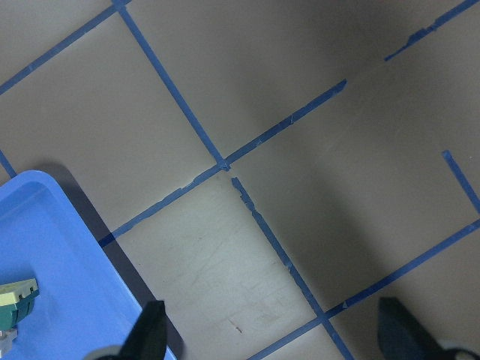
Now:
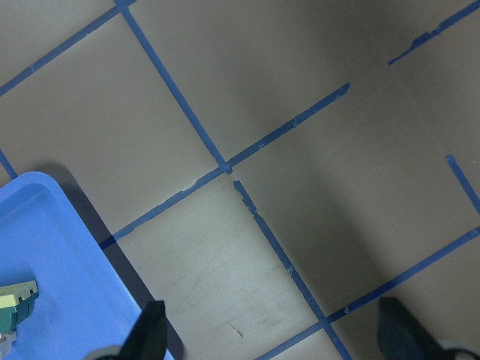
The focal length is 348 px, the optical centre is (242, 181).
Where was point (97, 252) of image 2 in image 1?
[97, 250]
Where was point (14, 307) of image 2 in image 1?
[14, 305]
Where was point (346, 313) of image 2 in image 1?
[345, 308]
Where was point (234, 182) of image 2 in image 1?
[232, 179]
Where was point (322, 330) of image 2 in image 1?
[320, 325]
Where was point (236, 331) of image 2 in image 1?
[235, 326]
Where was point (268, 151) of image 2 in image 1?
[266, 148]
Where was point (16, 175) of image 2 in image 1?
[15, 173]
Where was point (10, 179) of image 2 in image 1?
[10, 178]
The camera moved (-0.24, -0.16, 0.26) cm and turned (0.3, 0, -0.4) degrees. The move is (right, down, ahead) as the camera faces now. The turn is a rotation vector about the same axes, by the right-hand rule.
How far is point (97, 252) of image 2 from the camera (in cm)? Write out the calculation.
Match in image 1: (97, 250)
Lens distortion: small
With the camera's turn undone = (97, 250) rotated by (-0.3, 0, 0.4) degrees = (96, 251)
Parallax in x = 96 - 97 = -1 px, too small to triangulate
Depth ≈ 42.3 cm
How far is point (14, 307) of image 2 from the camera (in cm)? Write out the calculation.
Match in image 1: (14, 305)
Lens distortion: small
With the camera's turn undone = (14, 305) rotated by (-0.3, 0, 0.4) degrees = (13, 305)
Parallax in y = 305 - 307 = -2 px, too small to triangulate
Depth ≈ 41.9 cm
